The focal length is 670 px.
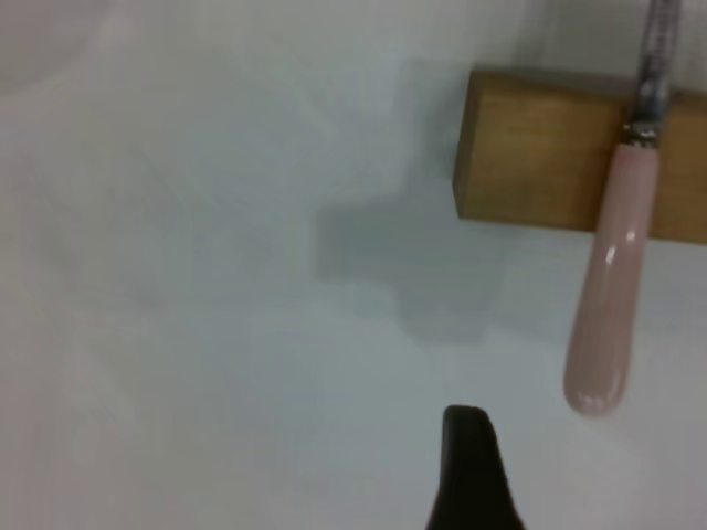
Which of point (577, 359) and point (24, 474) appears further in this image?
point (24, 474)

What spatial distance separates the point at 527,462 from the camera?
23.4cm

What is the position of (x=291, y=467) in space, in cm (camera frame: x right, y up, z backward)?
(-2.1, -7.2, -24.5)

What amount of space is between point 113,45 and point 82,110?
0.023 m

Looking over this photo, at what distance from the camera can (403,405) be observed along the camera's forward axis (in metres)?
0.232

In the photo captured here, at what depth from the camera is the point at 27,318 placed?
235 millimetres

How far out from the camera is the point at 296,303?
0.223 metres

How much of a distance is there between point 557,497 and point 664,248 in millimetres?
95

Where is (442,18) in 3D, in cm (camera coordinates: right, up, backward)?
(2.7, 7.1, -19.0)

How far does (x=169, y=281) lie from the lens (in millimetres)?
225

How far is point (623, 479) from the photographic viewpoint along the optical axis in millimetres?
232

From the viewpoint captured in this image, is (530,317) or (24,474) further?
(24,474)

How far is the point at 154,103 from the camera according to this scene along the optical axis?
0.674ft

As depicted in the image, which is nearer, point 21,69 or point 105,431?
point 21,69

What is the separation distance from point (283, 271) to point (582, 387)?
10.1 cm

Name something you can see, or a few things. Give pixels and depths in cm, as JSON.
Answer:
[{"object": "pink spoon", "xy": [611, 304], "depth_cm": 15.2}, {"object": "block", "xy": [541, 148], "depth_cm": 16.8}]

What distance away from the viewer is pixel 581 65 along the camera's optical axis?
191 mm

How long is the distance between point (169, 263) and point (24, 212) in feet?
0.163
